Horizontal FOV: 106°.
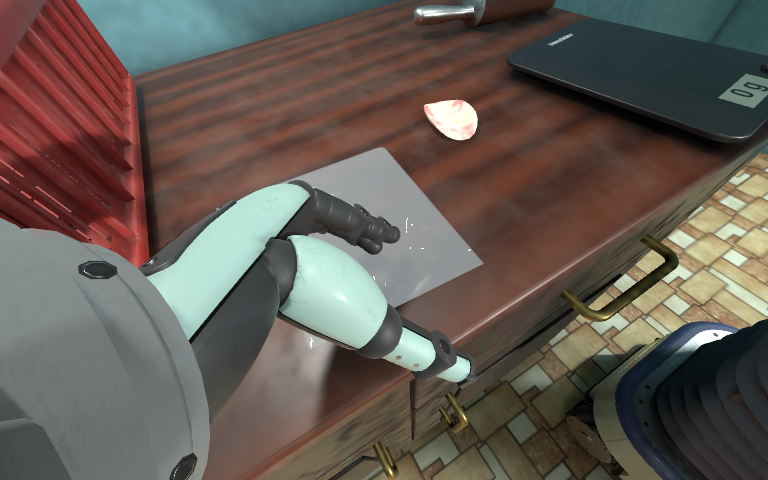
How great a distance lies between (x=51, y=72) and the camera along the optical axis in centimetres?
21.1

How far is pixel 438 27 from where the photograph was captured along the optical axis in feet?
1.466

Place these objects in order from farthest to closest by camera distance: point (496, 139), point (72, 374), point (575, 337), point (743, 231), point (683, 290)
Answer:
1. point (743, 231)
2. point (683, 290)
3. point (575, 337)
4. point (496, 139)
5. point (72, 374)

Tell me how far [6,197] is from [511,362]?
1.979ft

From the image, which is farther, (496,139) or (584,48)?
(584,48)

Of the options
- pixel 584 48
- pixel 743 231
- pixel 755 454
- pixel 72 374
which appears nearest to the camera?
pixel 72 374

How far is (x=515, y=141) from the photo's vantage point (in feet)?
0.868

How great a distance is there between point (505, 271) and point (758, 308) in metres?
1.327

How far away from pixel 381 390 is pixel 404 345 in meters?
0.069

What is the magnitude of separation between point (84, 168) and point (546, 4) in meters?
0.562

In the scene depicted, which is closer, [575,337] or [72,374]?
[72,374]

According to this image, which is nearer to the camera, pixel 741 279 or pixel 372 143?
pixel 372 143

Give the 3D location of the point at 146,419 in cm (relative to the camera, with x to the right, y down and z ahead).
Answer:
(-2.9, 2.2, 3.6)

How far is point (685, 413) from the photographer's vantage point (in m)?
0.514

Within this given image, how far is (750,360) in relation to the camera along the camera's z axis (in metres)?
0.434

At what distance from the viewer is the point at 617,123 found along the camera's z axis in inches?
10.58

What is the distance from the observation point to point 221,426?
0.146m

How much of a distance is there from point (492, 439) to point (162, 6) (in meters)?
1.092

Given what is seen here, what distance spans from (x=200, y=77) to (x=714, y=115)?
559 millimetres

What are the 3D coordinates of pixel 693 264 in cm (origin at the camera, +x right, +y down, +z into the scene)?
(107.8, 8.5, 102.2)

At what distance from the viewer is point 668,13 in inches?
39.93

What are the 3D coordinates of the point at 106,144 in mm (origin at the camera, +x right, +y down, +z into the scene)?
(-211, -73, 223)

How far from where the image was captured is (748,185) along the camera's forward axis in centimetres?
121.7
